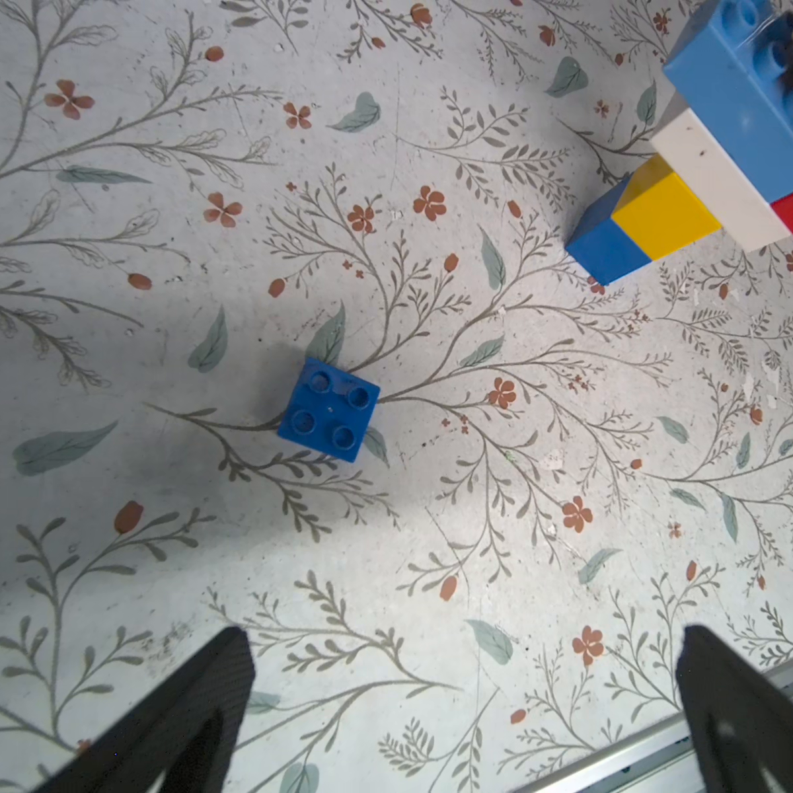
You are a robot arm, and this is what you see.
estimated depth of the loose blue brick seen at (330, 409) (inches): 7
the light blue block seen at (741, 157) distance from viewpoint (inches): 6
